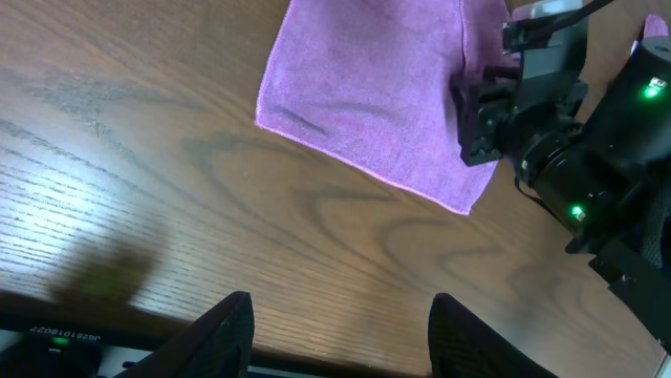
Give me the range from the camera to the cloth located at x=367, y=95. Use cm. Approx. 34.1 cm.
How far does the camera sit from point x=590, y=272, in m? Approx. 0.560 m.
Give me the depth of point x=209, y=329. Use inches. Approx. 2.7 in.
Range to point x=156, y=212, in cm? Approx. 28.7 cm.
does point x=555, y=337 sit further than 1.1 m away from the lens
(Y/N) N.
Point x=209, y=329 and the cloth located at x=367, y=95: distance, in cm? Approx. 30.4 cm.
